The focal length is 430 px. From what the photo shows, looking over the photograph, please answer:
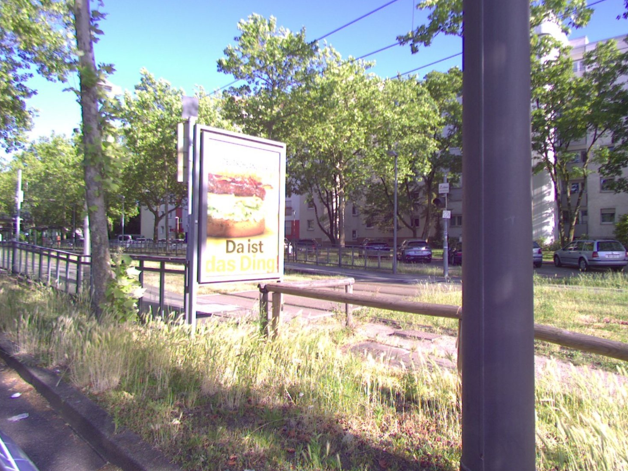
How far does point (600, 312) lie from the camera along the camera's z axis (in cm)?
737

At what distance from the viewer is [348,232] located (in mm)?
52205

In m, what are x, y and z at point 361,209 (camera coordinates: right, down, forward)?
(5.33, -2.89, 47.96)

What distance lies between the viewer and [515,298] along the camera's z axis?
30.9 feet

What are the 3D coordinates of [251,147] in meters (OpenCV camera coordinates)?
(-0.85, -1.18, 5.94)

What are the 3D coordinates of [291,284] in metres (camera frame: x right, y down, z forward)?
(-0.26, 0.57, 5.14)

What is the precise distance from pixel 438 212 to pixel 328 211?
1111 cm

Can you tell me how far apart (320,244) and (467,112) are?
56.6 feet

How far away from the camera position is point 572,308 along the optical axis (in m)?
7.11

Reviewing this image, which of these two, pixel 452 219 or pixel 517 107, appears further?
pixel 452 219

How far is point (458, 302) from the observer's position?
334 inches

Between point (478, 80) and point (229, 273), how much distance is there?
4367 mm

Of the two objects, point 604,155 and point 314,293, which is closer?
point 314,293

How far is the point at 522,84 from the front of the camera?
1864 millimetres

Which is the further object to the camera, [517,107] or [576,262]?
[576,262]

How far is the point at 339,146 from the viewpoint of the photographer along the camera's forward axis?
86.9 feet

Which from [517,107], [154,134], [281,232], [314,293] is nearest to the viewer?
[517,107]

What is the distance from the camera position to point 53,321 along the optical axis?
697 centimetres

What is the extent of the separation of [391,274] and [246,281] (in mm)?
10924

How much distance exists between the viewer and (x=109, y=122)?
573cm

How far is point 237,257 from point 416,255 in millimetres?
21039

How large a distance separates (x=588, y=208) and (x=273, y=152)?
132 feet

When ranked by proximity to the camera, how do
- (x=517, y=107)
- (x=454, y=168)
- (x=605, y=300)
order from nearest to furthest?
(x=517, y=107), (x=605, y=300), (x=454, y=168)
